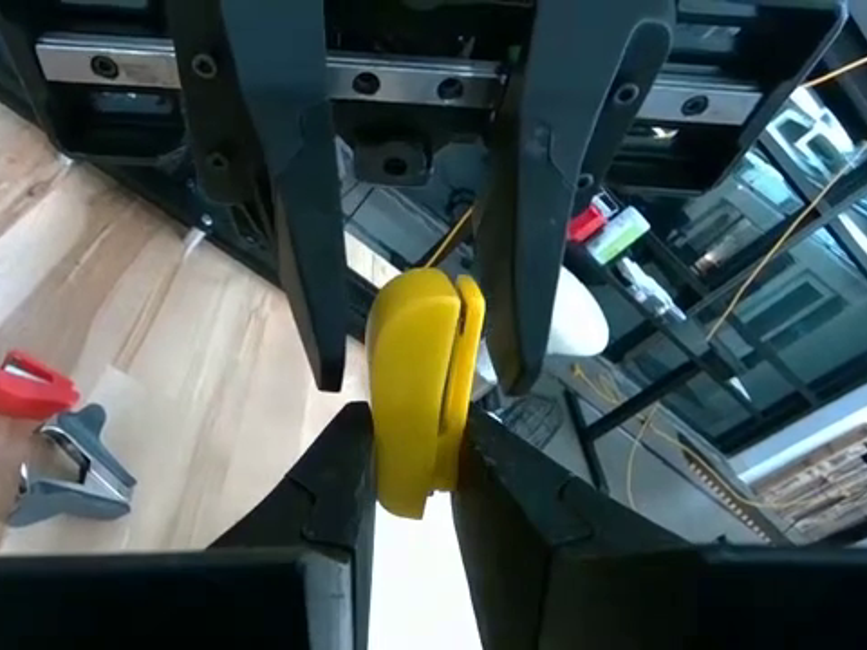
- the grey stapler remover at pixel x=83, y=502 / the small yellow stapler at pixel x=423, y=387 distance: 22.5 cm
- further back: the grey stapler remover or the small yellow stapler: the grey stapler remover
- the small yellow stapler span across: 1.6 cm
